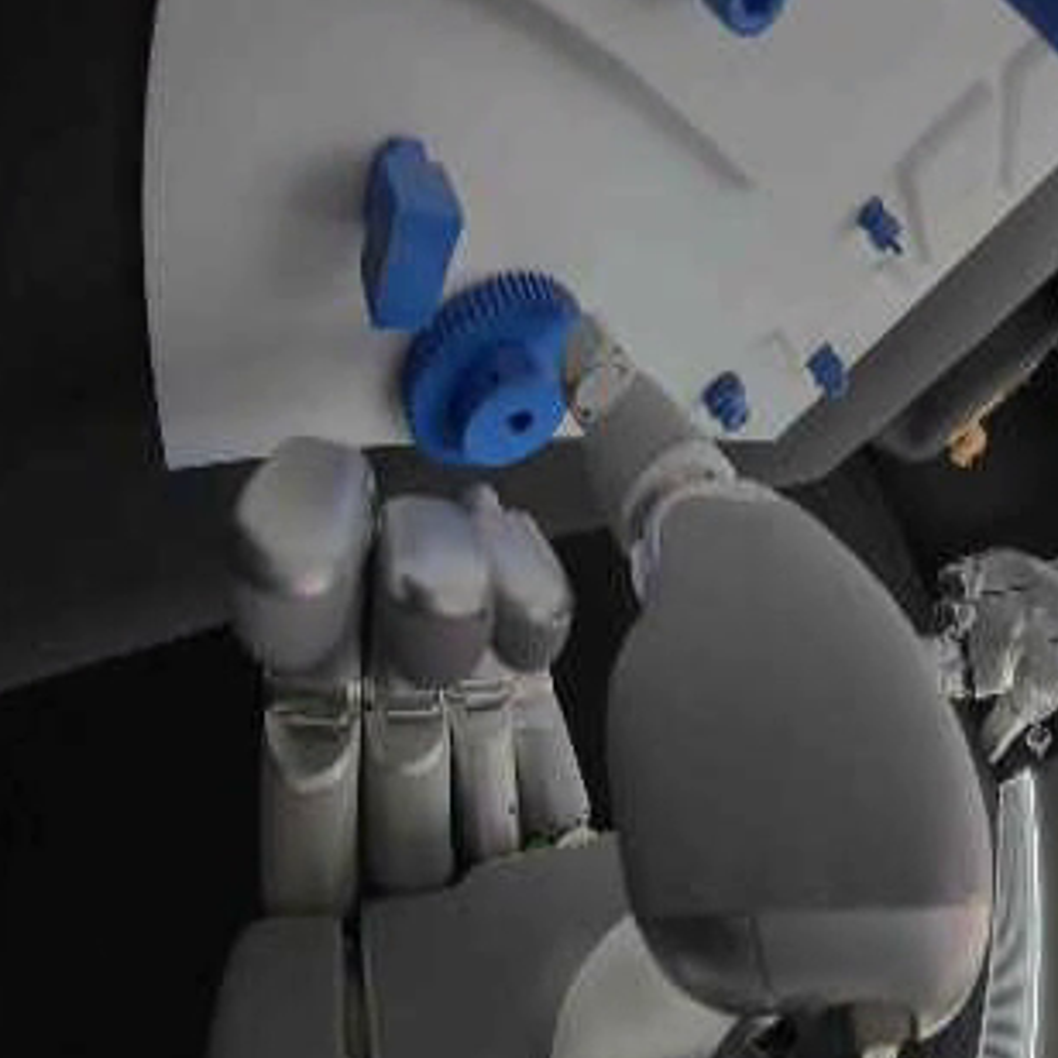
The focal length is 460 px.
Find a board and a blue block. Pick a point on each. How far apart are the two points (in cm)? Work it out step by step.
Board: at (578, 60), depth ≈ 7.2 cm
Blue block: at (407, 224), depth ≈ 6.2 cm
Difference in the image plane ≈ 4.7 cm
Depth difference = 7.2 − 6.2 = 1.0 cm
Straight-line distance = √(difference in the image plane² + depth difference²) = √(4.7² + 1.0²) = 4.8 cm
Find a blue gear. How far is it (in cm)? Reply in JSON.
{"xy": [489, 369], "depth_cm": 11.7}
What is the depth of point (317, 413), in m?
0.114
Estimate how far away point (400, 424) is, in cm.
13.8
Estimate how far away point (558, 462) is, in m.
0.225
